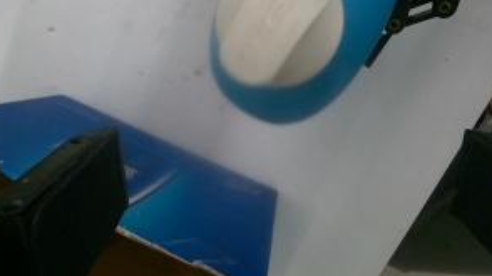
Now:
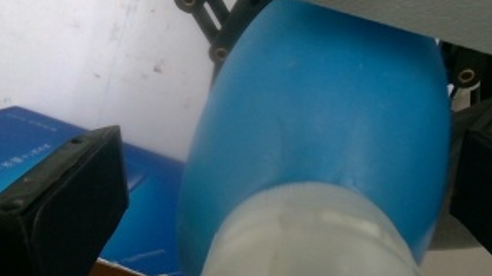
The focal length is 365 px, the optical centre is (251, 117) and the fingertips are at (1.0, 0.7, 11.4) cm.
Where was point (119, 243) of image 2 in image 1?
[158, 228]
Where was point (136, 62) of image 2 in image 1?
[178, 64]
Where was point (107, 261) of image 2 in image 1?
[150, 243]
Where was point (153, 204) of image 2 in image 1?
[182, 200]
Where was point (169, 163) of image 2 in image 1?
[201, 163]
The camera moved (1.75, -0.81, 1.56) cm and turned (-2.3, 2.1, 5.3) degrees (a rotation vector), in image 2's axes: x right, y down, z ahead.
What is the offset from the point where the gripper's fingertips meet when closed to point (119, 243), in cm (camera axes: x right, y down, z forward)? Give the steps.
Same point in image 1: (158, 228)
Lens distortion: small
Corrected for the turn = (158, 228) rotated by (2.3, -2.1, -5.3) degrees = (155, 222)
Shift in x = 155 - 119 = 36 px
Pixels from centre = 155 - 251 = -96 px
Depth = (focal length * move right - pixels from centre * move ahead) / shift = (365 * 1.75 - (-96) * 1.56) / 36 = (638.75 - (-149.76)) / 36 = 788.51 / 36 = 21.9 cm
Right of the camera = (x - centre x) * depth / focal length = (119 - 251) * 21.9 / 365 = -7.9 cm
Down from the camera = (y - centre y) * depth / focal length = (243 - 117) * 21.9 / 365 = 7.6 cm
From the fingertips = (right, down, depth) - fingertips = (-7.9, 7.6, 21.9) - (1.0, 0.7, 11.4) = (-8.9, 6.9, 10.5) cm
Between the fingers? no
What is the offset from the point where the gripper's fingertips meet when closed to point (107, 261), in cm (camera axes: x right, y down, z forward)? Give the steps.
Same point in image 1: (150, 243)
Lens distortion: small
Corrected for the turn = (150, 243) rotated by (2.3, -2.1, -5.3) degrees = (148, 237)
Shift in x = 148 - 107 = 41 px
Pixels from centre = 148 - 251 = -103 px
Depth = (focal length * move right - pixels from centre * move ahead) / shift = (365 * 1.75 - (-103) * 1.56) / 41 = (638.75 - (-160.68)) / 41 = 799.43 / 41 = 19.5 cm
Right of the camera ~ -7.8 cm
Down from the camera ~ 7.8 cm
From the fingertips = (right, down, depth) - fingertips = (-7.8, 7.8, 19.5) - (1.0, 0.7, 11.4) = (-8.8, 7.1, 8.1) cm
Between the fingers? no
